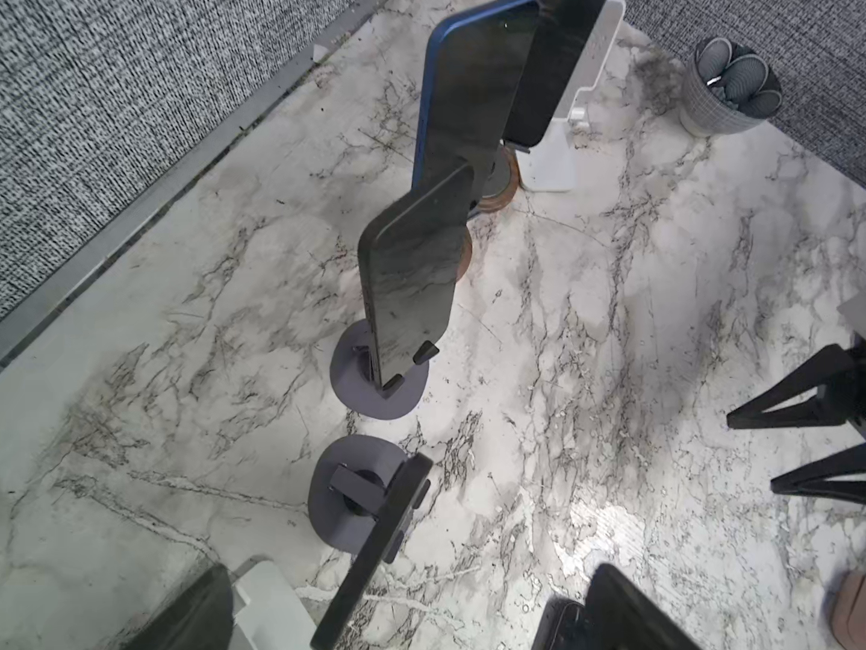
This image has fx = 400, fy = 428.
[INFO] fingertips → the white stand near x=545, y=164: 44.9 cm
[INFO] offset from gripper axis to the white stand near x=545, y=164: Right: 15.5 cm, then up: 6.8 cm
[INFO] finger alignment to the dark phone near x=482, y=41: Right: 4.1 cm, then up: 13.1 cm
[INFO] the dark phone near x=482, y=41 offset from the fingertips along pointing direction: 19.4 cm
